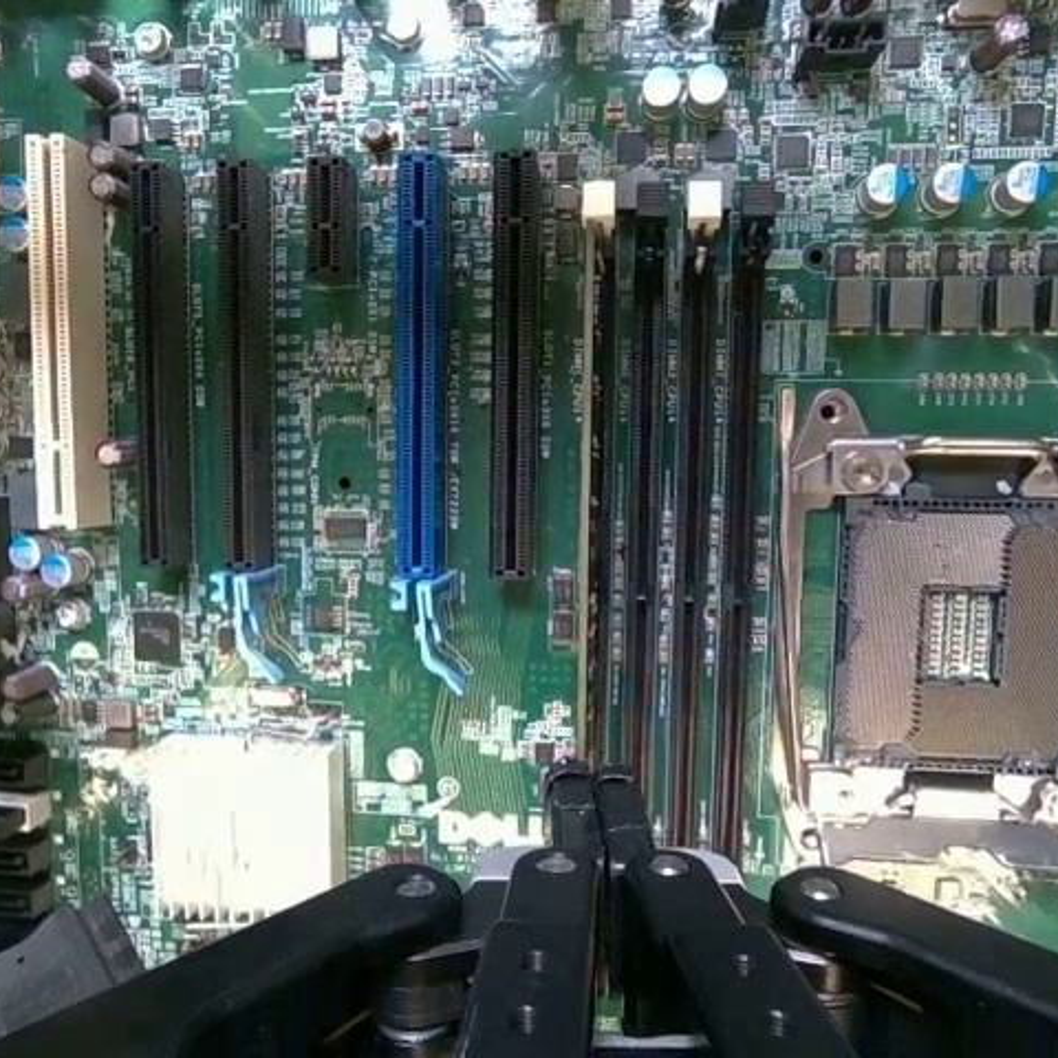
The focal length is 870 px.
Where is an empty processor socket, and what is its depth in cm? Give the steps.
Pixel: (959, 627)
Edges: (957, 767), (970, 501)
Apparent size = √((970 - 957)² + (767 - 501)²) = 266 px
Actual size ≈ 5.7 cm
Distance from the camera = focal length · actual size / apparent size = 870 · 5.7 / 266 = 18.6 cm
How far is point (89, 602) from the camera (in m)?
0.209
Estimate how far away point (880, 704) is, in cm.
18.6
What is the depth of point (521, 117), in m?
0.187
